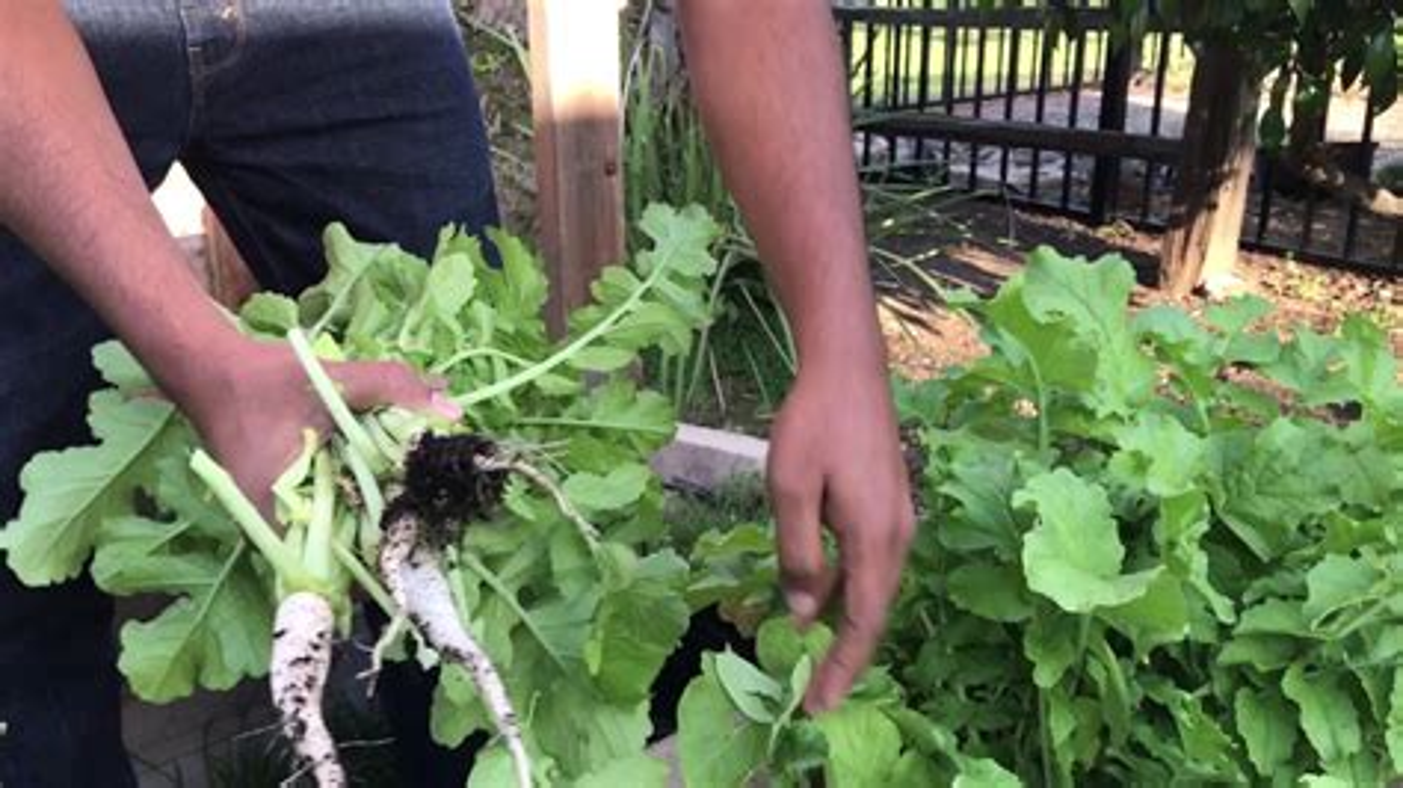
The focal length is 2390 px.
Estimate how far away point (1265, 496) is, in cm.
140.9
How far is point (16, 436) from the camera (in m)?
1.600
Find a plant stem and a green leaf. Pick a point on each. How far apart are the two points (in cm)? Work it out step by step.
Plant stem: pixel (566, 348), depth ~ 146.3 cm
Green leaf: pixel (1093, 321), depth ~ 149.3 cm
Difference across the image ~ 32.7 cm
Depth difference = 149.3 - 146.3 = 3.0 cm
Total distance = sqrt(difference across the image**2 + depth difference**2) = sqrt(32.7**2 + 3.0**2) = 32.8 cm
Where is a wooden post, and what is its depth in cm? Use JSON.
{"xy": [1212, 170], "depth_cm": 407.2}
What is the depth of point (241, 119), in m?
1.719
